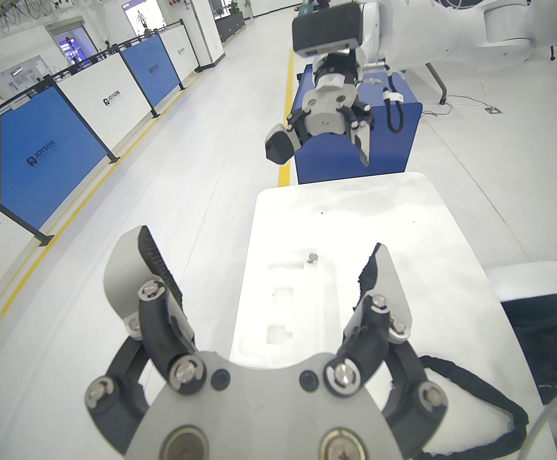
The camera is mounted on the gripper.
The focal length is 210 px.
<question>Who is nearer to the camera, the surface at (351,220) or the key at (311,258)? Use a full sentence.</question>
<answer>Between the key at (311,258) and the surface at (351,220), the nearer to the camera turns out to be the key at (311,258).</answer>
<question>Who is nearer to the camera, the surface at (336,23) or the blue cabinet at (349,160)? Use a full sentence.</question>
<answer>Between the blue cabinet at (349,160) and the surface at (336,23), the nearer to the camera turns out to be the surface at (336,23).</answer>
<question>Who is nearer to the camera, the surface at (300,215) or the surface at (164,142)? Use a full sentence.</question>
<answer>Between the surface at (164,142) and the surface at (300,215), the nearer to the camera turns out to be the surface at (300,215).</answer>
<question>Who is nearer to the camera, the surface at (469,182) or the surface at (382,277)? Use a full sentence.</question>
<answer>Between the surface at (382,277) and the surface at (469,182), the nearer to the camera turns out to be the surface at (382,277).</answer>
